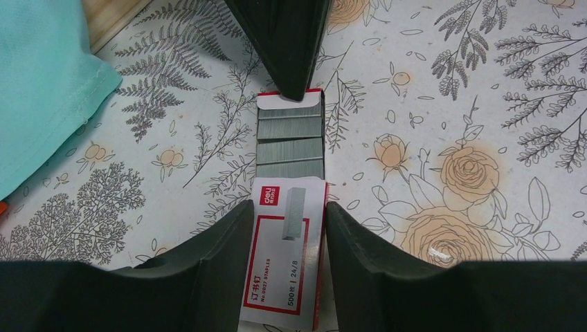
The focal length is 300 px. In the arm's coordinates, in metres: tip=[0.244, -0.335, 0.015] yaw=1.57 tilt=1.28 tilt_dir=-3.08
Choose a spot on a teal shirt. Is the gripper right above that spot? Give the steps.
Teal shirt: pixel (57, 82)
Spot straight below the gripper: (290, 206)
Error right in the image ≈ -0.149 m
Error up in the image ≈ 0.084 m
Image right, in the arm's axes = (cos(yaw), sin(yaw)) = (cos(1.57), sin(1.57)) = (0.001, 1.000)
Image up, in the arm's axes = (-sin(yaw), cos(yaw)) = (-1.000, 0.001)
Move = error right × image right + error up × image up = -0.149 × (0.001, 1.000) + 0.084 × (-1.000, 0.001) = (-0.084, -0.149) m
New position = tip + move = (0.244, -0.335) + (-0.084, -0.149) = (0.160, -0.484) m
Distance to move = √((-0.084)² + (-0.149)²) = 0.171 m
Lined up (within 0.02 m)? 0.171 ≥ 0.02, so no
